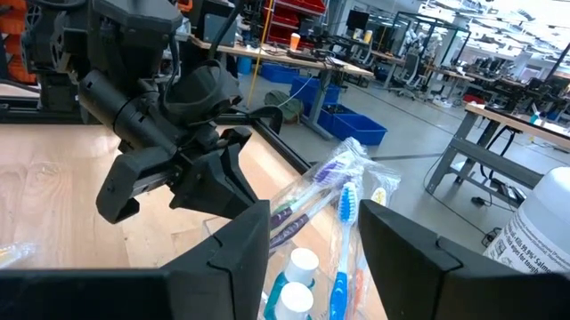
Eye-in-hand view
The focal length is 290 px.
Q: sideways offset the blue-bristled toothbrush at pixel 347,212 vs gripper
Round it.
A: The lateral shift required before the jaws line up with the blue-bristled toothbrush at pixel 347,212 is 3 cm right.
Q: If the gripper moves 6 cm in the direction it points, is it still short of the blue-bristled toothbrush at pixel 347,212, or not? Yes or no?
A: Yes.
